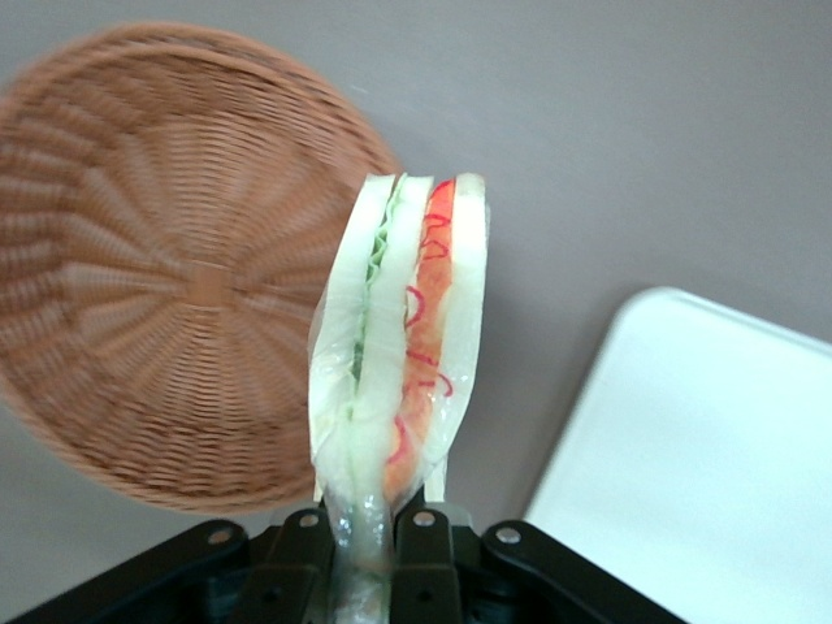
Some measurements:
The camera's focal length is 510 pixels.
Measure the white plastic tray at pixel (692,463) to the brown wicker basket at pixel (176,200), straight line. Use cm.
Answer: 40
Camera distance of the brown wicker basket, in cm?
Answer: 33
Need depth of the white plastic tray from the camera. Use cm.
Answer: 36
